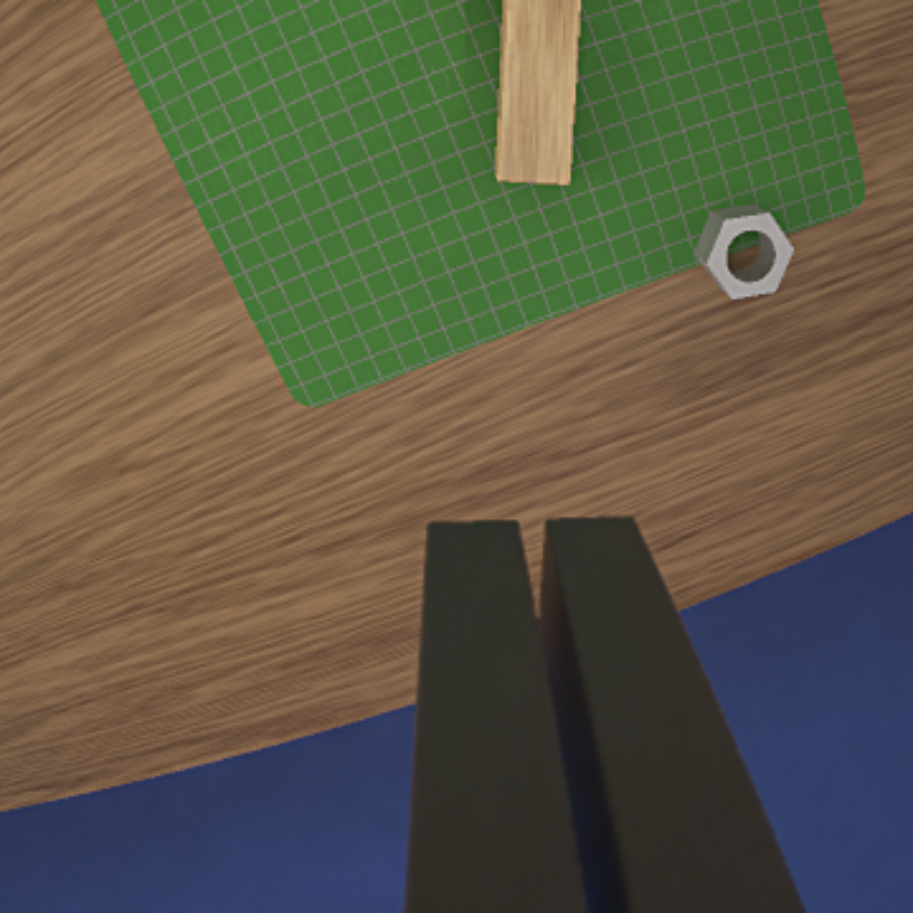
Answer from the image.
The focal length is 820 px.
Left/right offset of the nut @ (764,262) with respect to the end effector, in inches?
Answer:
right by 4.9in
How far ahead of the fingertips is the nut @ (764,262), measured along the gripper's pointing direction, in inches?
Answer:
9.1in
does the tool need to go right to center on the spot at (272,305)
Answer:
no
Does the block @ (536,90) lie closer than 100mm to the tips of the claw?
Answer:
no
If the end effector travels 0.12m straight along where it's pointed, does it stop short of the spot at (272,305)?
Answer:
yes
